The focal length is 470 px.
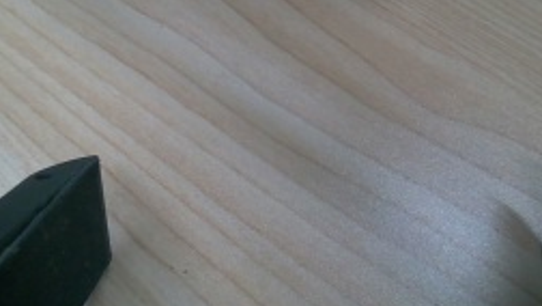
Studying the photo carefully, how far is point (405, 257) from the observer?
9.2 cm

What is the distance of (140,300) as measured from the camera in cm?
8.9

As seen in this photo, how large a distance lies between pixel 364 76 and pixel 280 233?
1.68 inches

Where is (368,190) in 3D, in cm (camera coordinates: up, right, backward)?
(-0.8, 2.0, -9.8)

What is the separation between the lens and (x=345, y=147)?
0.335 feet

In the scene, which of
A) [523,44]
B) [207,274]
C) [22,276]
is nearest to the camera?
[22,276]

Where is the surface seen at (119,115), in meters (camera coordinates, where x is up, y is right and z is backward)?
(0.009, -0.035, -0.107)

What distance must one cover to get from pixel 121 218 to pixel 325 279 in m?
0.043

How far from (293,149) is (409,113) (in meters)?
0.028

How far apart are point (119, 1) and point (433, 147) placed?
8.7cm

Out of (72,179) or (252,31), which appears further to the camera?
(252,31)

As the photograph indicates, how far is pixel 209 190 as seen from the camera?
0.323 feet

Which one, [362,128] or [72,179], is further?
[362,128]

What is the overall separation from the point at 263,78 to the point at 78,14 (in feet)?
0.171

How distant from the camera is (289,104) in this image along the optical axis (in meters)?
0.107

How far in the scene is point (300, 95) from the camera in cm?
10.8

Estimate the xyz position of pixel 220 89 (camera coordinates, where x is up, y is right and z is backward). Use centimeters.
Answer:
(1.5, -1.2, -10.9)

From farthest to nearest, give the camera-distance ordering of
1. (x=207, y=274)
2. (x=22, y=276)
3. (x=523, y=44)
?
(x=523, y=44)
(x=207, y=274)
(x=22, y=276)

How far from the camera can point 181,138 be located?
0.340ft

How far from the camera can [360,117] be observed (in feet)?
0.345

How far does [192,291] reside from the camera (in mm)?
90

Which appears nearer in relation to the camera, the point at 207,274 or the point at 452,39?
the point at 207,274

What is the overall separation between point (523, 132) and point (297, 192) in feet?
0.172
